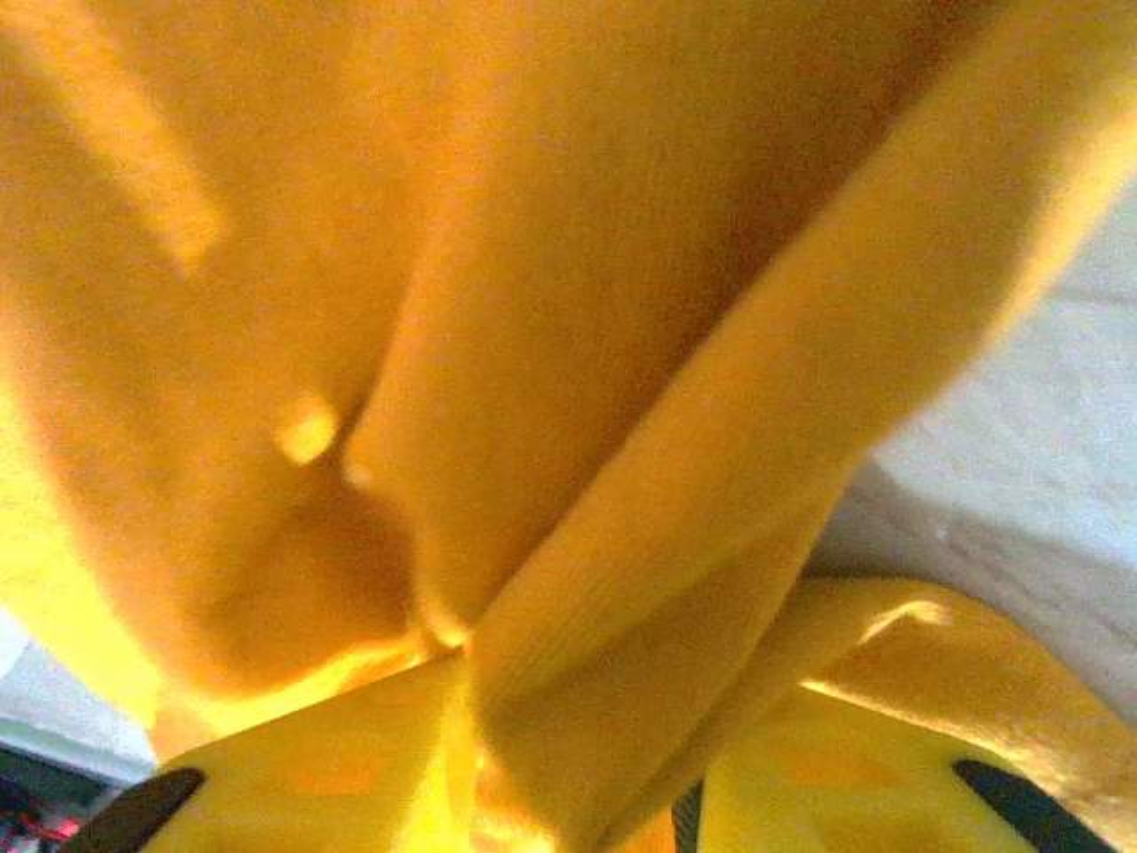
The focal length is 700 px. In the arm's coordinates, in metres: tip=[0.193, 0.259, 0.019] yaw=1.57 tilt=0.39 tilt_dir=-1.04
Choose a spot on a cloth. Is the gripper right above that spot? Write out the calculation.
Cloth: pixel (494, 329)
Where the gripper would land: (571, 692)
Gap right in the picture ≈ -0.011 m
Gap up in the picture ≈ 0.048 m
Picture right, in the arm's axes = (cos(yaw), sin(yaw)) = (cos(1.57), sin(1.57)) = (0.001, 1.000)
Picture up, in the arm's axes = (-sin(yaw), cos(yaw)) = (-1.000, 0.001)
Move = gap right · picture right + gap up · picture up = -0.011 · (0.001, 1.000) + 0.048 · (-1.000, 0.001) = (-0.048, -0.011) m
New position = tip + move = (0.193, 0.259) + (-0.048, -0.011) = (0.145, 0.248) m
Length of the move = √((-0.048)² + (-0.011)²) = 0.049 m
Lined up (within 0.02 m)? 0.049 ≥ 0.02, so no
